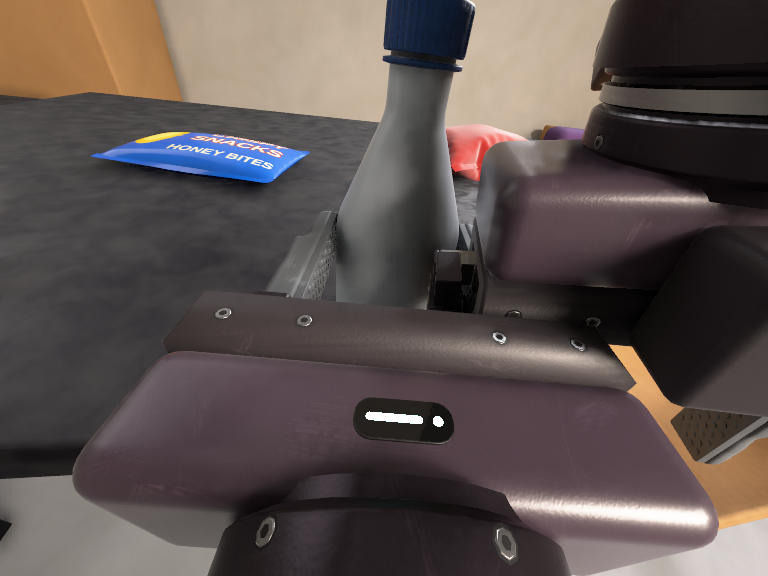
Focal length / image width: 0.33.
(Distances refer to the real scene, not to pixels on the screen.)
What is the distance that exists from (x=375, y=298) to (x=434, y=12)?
11.1 centimetres

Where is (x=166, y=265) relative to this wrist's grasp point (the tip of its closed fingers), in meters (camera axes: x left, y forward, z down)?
(0.237, 0.138, 0.007)

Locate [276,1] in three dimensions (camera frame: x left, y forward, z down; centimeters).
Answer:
(52.1, 136.9, -138.9)

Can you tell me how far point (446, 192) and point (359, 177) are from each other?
4.0cm

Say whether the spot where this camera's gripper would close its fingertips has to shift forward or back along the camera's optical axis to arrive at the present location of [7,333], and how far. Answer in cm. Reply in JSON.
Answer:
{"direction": "forward", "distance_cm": 5.6}

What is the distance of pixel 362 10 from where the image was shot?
1415 millimetres

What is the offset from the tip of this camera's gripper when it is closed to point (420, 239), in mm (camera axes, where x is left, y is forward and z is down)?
(-9, -34, 9)

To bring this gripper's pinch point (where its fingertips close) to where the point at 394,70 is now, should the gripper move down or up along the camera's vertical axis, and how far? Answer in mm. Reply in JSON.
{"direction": "up", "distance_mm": 52}

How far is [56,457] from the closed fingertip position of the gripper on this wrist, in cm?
23.7

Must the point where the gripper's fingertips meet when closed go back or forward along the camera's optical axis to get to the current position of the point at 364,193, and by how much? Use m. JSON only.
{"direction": "back", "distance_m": 0.034}

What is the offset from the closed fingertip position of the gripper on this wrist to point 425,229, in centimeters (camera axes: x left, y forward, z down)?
(-1.1, -3.5, 0.5)

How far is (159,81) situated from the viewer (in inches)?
54.23

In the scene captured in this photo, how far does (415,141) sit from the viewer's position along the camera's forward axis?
0.114 meters

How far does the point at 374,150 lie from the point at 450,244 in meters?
0.055

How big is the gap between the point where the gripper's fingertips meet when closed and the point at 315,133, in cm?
82.3

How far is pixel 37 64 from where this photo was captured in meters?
1.074

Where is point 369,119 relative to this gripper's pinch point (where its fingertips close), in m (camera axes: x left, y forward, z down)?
(0.095, 1.559, -0.995)

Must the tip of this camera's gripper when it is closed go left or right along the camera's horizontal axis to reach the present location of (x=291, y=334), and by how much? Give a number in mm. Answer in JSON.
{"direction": "left", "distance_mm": 30}

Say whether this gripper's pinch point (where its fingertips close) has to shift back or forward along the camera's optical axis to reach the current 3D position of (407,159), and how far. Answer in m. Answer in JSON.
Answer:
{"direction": "back", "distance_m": 0.045}

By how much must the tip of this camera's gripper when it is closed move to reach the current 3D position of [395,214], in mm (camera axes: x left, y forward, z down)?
(2, -39, -1)
